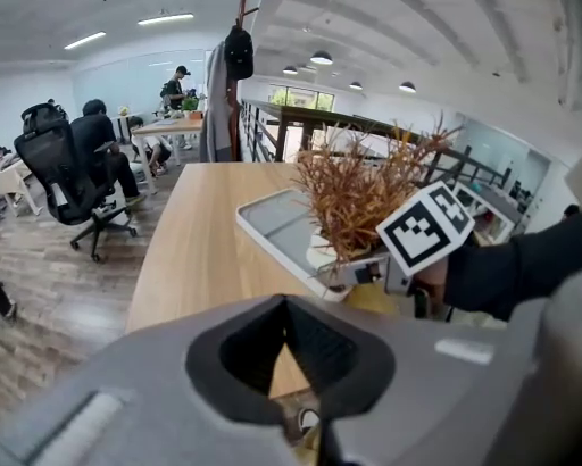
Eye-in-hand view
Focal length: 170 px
Estimate depth: pixel (282,175).
0.667 meters.
Looking at this photo, what's the depth of pixel (222,123)?
0.828 meters.
Not the pixel distance, the real one: how far is pixel (317,93) from pixel (282,175)?
6.344 meters.
Next: pixel (317,93) or pixel (213,216), which is closer to the camera?
Pixel (213,216).
Less than 4 meters between the lens and pixel (174,174)? Return a boolean.
True
